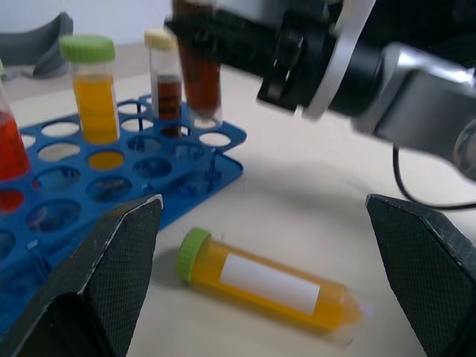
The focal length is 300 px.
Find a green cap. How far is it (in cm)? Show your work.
Location: (79, 48)
Edge pixels: (60, 49), (114, 49)
Apparent span = 114 − 60 = 54 px
Physical span ≈ 3.5 cm
Depth = focal length × physical span ÷ apparent span = 300 × 3.5 ÷ 54 = 19.4 cm
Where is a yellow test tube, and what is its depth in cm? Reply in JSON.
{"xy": [320, 305], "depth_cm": 16.5}
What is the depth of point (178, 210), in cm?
23.9
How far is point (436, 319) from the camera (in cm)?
6.6
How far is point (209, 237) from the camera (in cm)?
19.3
